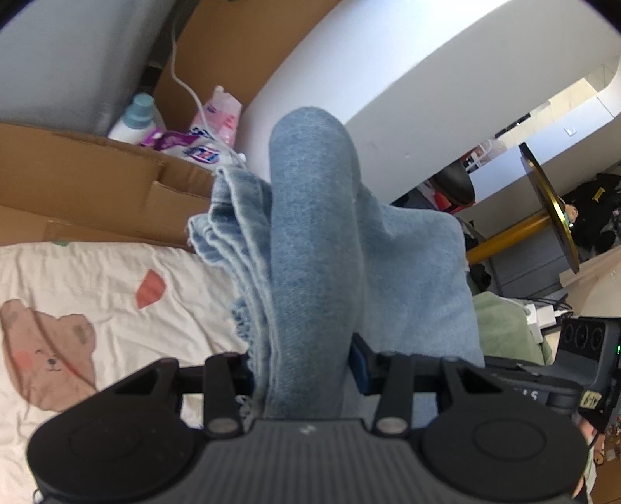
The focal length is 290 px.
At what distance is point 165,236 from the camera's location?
0.50 metres

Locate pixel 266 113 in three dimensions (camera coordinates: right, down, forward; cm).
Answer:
(-9.8, -34.6, 56.0)

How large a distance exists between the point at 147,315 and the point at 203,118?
0.38m

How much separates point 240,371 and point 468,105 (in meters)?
0.46

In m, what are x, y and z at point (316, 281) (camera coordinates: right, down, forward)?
(0.002, 0.004, 0.105)

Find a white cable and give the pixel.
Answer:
[193, 95]

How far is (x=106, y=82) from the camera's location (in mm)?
268

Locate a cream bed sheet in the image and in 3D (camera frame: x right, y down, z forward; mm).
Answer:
(97,310), at (-362, 69, 383)

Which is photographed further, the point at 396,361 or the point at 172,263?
the point at 172,263

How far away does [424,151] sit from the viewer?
0.41 meters

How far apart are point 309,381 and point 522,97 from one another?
51.6cm

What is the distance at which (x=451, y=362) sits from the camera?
0.09 m

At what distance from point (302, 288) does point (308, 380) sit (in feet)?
0.11

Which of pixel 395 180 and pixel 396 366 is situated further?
pixel 395 180

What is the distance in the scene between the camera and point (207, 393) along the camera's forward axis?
0.235 feet

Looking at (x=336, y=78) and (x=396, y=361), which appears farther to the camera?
(x=336, y=78)

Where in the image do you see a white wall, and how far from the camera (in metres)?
(388, 58), 0.319 metres

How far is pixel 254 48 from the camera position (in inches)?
18.23

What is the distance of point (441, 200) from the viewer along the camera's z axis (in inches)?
30.83

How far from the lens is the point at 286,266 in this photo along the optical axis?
10.5 cm
